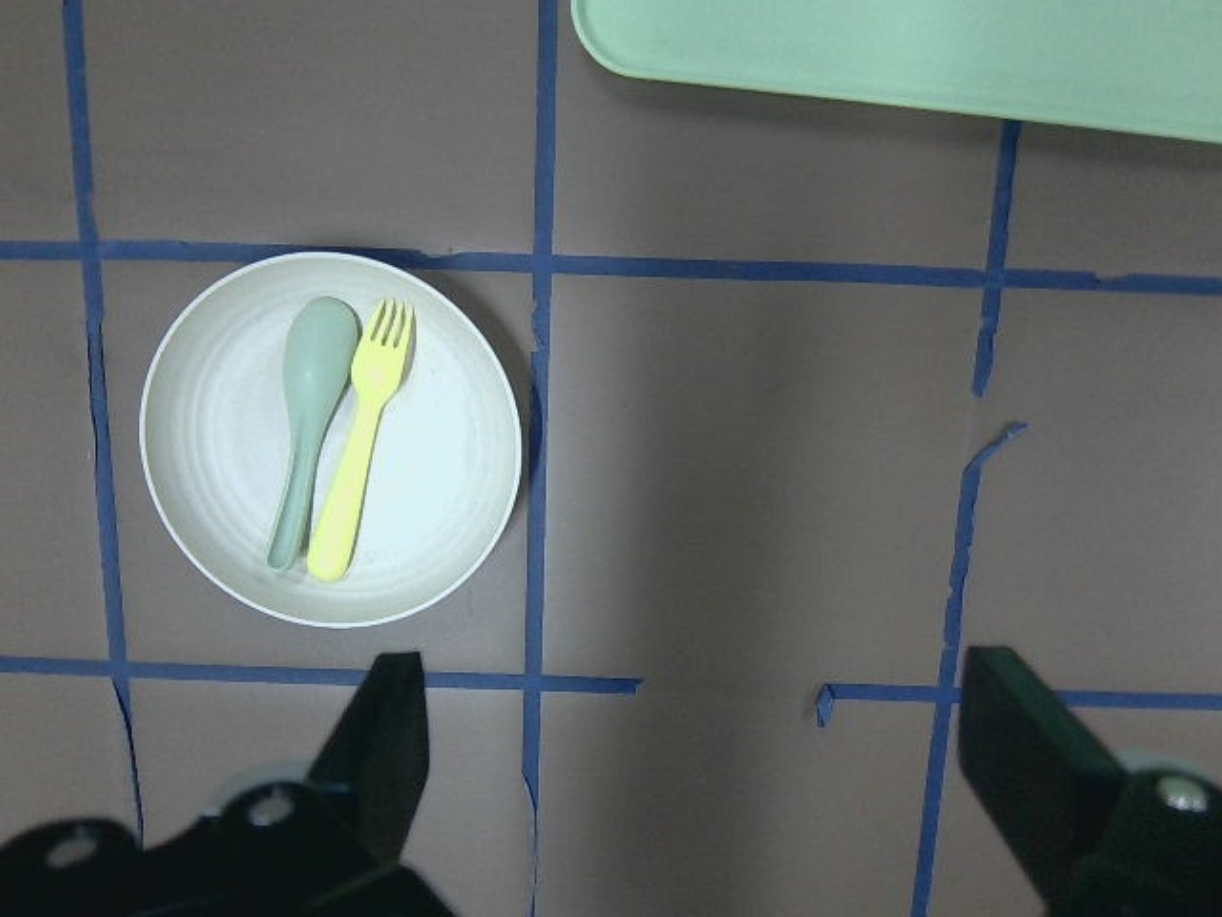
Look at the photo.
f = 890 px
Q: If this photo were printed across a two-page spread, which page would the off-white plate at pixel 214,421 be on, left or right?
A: Left
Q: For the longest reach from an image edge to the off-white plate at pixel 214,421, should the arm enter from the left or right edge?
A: Right
